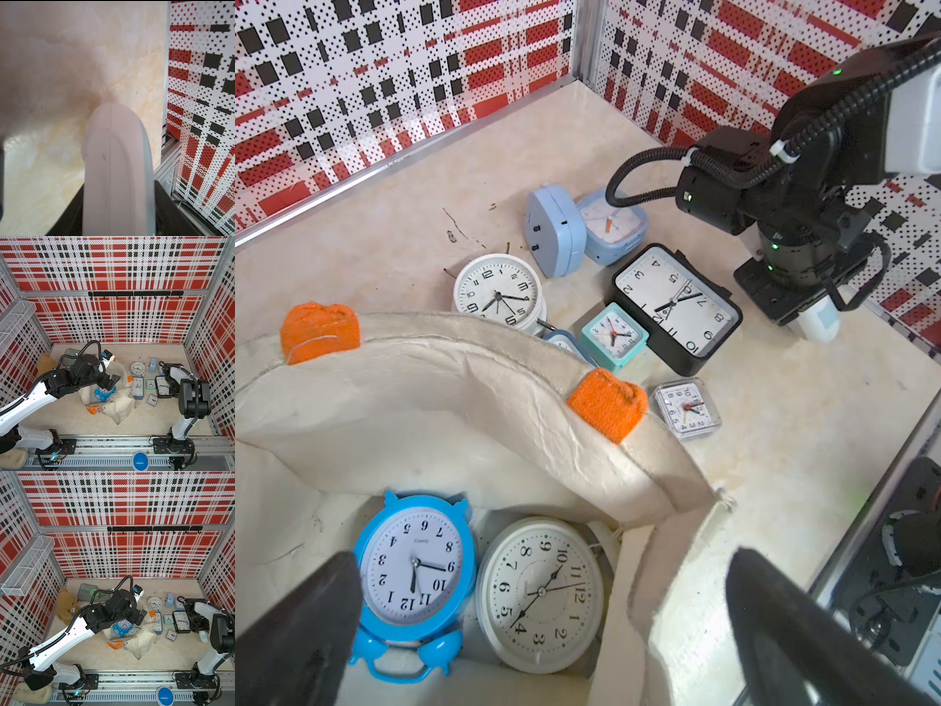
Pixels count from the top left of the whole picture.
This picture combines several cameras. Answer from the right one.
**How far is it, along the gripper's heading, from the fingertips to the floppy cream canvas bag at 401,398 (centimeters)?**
about 16.6 centimetres

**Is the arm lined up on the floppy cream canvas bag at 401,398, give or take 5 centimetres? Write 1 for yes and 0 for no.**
0

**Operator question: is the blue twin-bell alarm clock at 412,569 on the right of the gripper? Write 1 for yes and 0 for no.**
0

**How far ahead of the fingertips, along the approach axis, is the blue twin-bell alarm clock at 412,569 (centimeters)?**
about 16.5 centimetres

